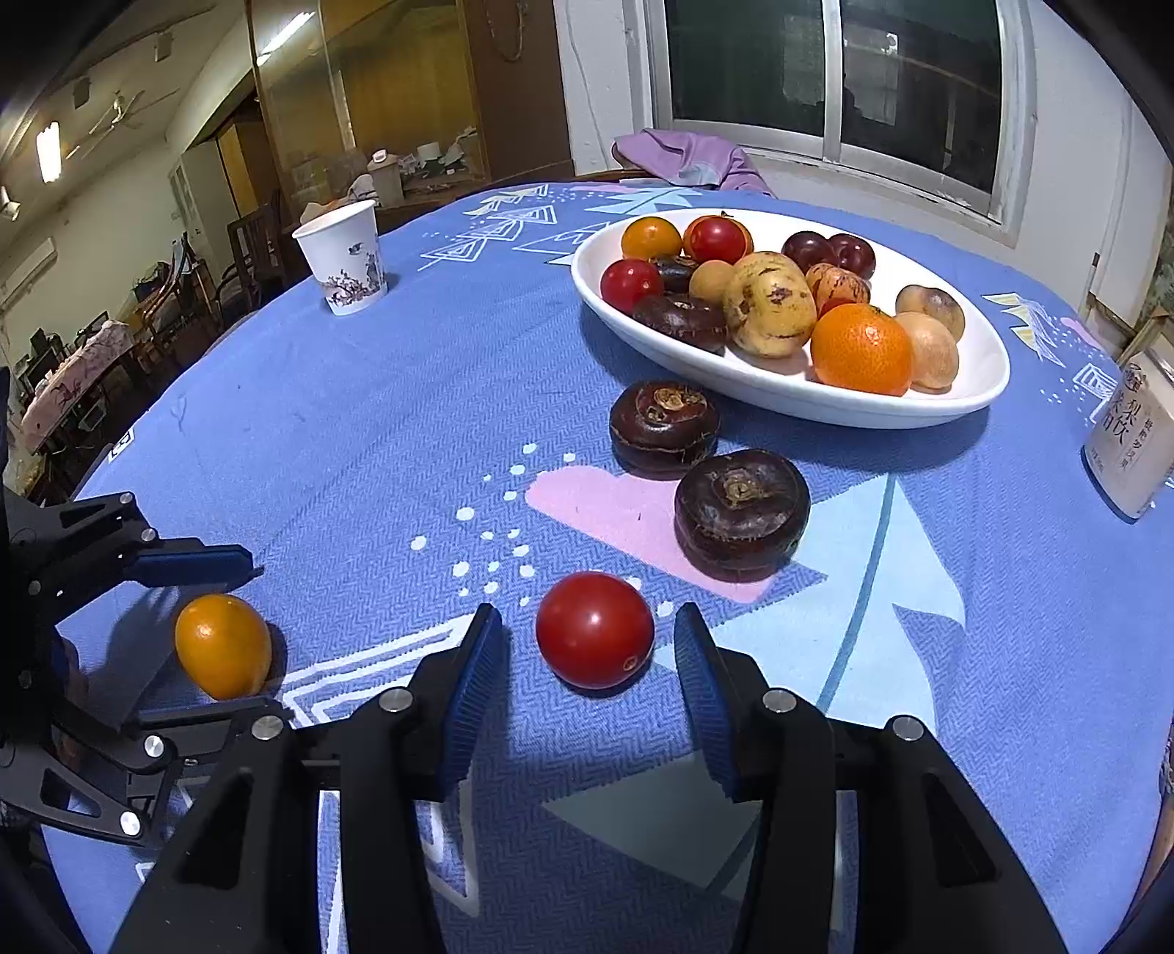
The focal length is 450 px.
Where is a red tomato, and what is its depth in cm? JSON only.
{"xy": [593, 627], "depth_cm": 10.4}
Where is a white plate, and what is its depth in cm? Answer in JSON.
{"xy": [776, 385], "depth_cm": 13.9}
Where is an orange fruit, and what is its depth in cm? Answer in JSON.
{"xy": [221, 637], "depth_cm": 10.3}
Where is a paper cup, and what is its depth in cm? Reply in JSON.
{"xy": [340, 243], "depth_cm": 26.3}
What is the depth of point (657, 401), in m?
0.16
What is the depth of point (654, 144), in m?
0.85
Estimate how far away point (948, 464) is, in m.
0.16
